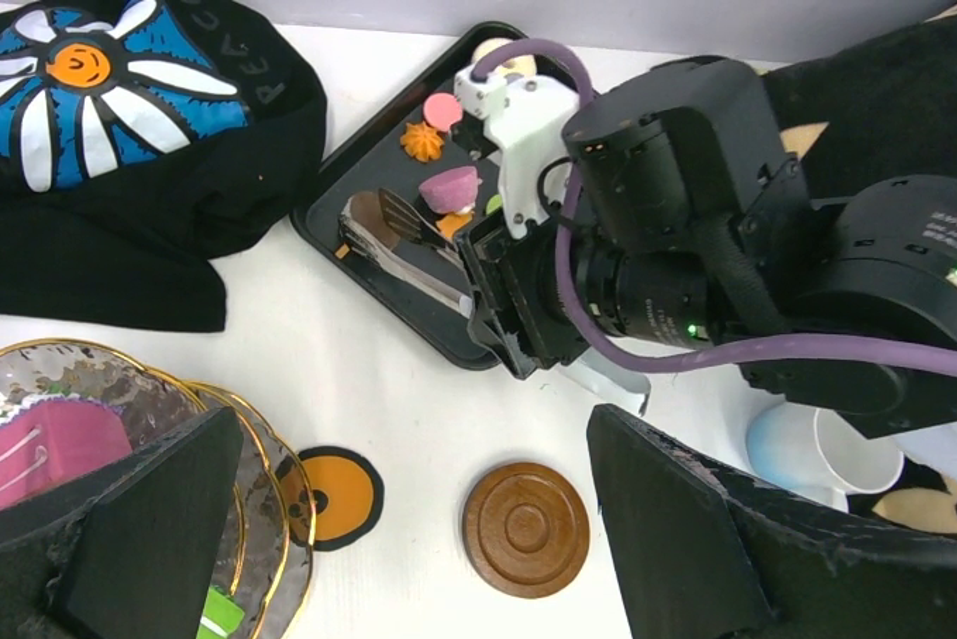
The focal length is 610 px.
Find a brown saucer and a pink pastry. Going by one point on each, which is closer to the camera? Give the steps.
Brown saucer: at (526, 529), depth ≈ 50.6 cm
Pink pastry: at (41, 452), depth ≈ 21.2 cm
Comparison: 21.2 < 50.6
Answer: pink pastry
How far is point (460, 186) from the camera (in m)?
0.55
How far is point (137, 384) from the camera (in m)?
0.25
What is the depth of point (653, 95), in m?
0.22
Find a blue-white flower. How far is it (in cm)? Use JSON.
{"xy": [83, 85], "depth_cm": 44.9}
